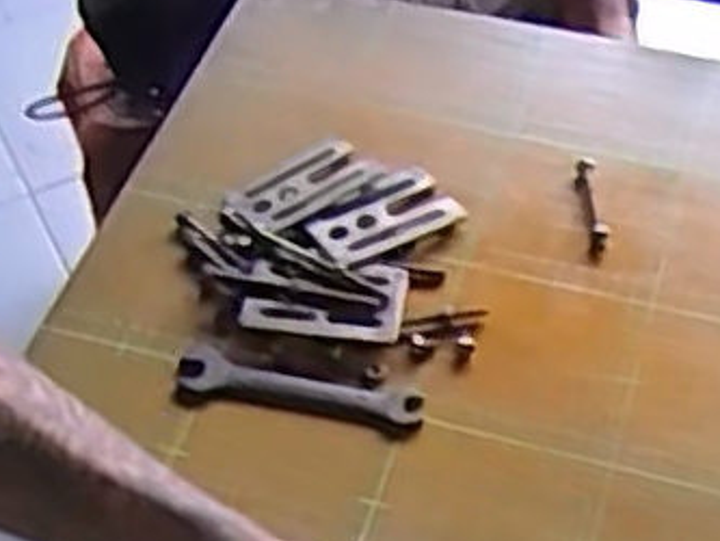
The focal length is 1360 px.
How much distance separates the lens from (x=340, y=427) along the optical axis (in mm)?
658

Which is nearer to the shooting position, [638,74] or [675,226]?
[675,226]

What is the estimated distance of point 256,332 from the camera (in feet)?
2.248

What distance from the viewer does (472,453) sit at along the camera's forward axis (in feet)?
2.118

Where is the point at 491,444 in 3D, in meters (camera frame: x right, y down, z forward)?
(0.063, 0.083, 0.647)

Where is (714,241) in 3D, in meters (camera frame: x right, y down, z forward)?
(0.192, -0.016, 0.724)

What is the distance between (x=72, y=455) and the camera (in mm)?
500

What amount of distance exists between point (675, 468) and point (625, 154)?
0.696ft

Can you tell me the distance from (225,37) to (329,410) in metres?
0.273

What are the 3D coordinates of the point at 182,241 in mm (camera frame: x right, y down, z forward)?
(-94, -16, 730)

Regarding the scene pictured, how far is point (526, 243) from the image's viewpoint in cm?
72.3

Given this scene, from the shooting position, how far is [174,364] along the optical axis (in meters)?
0.682

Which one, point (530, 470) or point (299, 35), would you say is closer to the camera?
point (530, 470)

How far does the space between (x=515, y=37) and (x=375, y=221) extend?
196 millimetres

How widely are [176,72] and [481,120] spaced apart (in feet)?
1.998

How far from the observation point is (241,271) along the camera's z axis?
0.709 metres

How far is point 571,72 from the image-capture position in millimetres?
827

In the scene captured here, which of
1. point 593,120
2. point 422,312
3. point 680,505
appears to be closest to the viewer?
point 680,505

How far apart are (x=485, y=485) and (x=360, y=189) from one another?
19.3cm

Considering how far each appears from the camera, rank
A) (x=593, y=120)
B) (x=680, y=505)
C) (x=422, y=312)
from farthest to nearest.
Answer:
1. (x=593, y=120)
2. (x=422, y=312)
3. (x=680, y=505)

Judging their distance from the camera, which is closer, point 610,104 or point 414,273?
point 414,273

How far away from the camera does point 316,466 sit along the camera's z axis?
0.648 m

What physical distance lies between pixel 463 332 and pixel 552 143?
148mm
